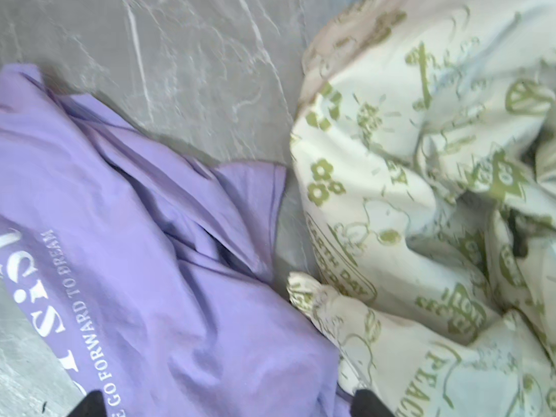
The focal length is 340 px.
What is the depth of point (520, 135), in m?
0.230
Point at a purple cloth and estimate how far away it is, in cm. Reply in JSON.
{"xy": [127, 240], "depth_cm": 28.1}
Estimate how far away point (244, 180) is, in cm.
31.8
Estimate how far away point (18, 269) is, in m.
0.277
